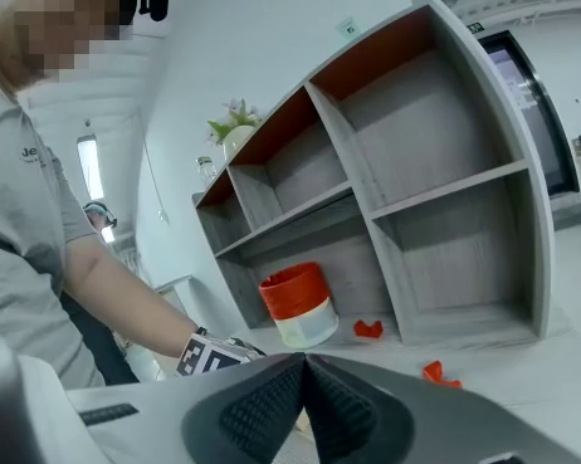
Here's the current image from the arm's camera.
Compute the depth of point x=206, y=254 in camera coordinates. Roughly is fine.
110 cm
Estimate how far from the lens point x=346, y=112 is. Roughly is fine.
40 cm
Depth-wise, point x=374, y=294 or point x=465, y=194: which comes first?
point x=465, y=194
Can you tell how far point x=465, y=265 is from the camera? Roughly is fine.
30 cm
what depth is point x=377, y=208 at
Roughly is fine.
33 cm
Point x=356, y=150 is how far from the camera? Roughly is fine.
35 cm
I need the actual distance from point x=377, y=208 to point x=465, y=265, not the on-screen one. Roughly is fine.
23 cm
